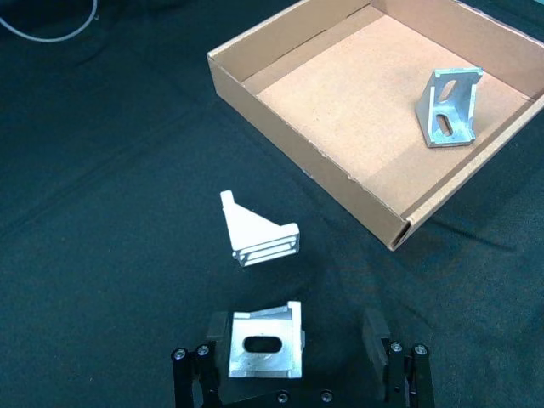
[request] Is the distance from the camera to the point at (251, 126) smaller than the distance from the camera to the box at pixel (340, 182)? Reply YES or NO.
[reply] NO
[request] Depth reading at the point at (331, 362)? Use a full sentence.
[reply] The point at (331, 362) appears at a camera distance of 194 millimetres.
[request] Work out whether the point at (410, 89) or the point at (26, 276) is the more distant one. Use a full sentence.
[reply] Given the point at (410, 89) and the point at (26, 276), the farther one from the lens is the point at (410, 89).
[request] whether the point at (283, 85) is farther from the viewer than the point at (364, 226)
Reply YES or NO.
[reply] YES
